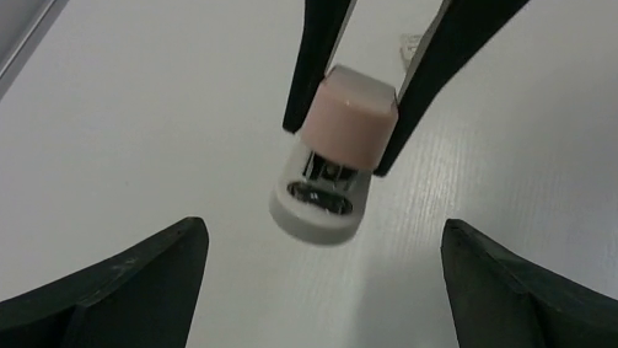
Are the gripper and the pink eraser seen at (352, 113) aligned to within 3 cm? nope
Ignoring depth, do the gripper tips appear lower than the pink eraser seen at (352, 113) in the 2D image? yep
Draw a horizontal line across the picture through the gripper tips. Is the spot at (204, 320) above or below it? below
